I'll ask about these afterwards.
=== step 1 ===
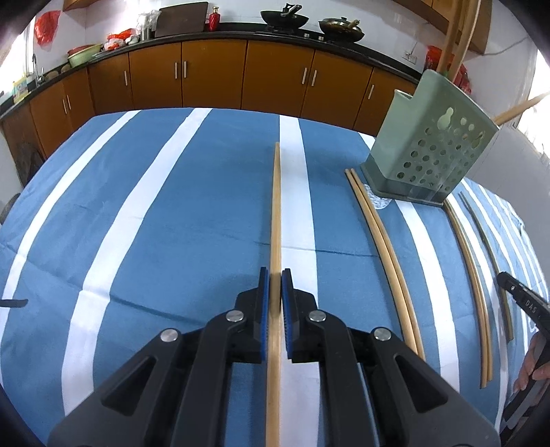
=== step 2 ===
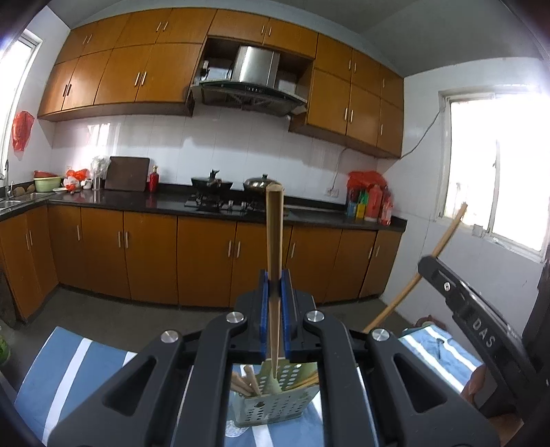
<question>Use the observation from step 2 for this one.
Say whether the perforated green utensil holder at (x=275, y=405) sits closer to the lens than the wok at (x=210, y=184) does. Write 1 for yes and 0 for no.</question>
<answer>1</answer>
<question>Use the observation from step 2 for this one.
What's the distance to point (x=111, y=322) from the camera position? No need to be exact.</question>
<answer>Around 38 inches</answer>
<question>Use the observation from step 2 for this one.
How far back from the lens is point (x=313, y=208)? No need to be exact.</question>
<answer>Around 80 inches</answer>
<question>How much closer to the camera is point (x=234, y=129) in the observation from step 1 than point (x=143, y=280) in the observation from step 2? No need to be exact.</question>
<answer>38 inches</answer>
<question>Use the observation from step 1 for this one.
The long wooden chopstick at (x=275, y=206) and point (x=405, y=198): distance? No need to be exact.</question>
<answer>Around 6 inches</answer>
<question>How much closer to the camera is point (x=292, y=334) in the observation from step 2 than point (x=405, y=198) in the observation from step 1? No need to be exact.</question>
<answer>5 inches</answer>
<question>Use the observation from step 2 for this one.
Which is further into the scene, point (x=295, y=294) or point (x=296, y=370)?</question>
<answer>Point (x=296, y=370)</answer>
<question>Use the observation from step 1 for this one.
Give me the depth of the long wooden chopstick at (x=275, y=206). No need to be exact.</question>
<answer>Around 6 inches</answer>
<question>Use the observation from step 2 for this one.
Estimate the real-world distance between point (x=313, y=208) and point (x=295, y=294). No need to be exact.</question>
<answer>Around 78 inches</answer>
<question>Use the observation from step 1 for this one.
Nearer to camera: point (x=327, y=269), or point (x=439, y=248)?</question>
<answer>Point (x=327, y=269)</answer>
